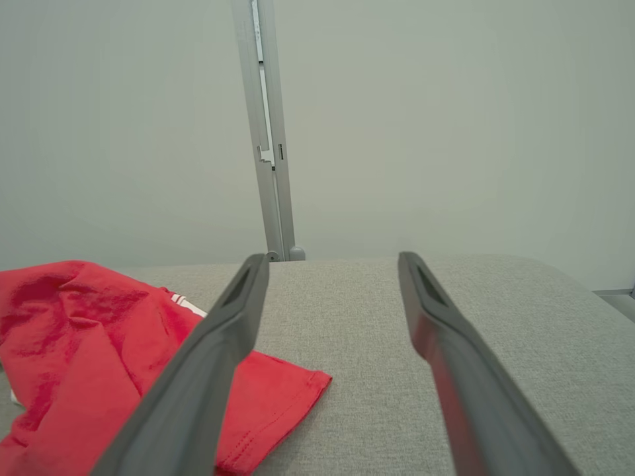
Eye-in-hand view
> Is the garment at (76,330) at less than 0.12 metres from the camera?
no
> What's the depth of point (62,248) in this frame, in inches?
about 33.0 inches
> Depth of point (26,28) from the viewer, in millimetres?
about 642 millimetres
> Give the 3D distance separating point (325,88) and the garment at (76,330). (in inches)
about 24.4 inches
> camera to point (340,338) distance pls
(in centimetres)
about 32.5 centimetres
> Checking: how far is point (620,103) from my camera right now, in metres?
about 0.682 metres
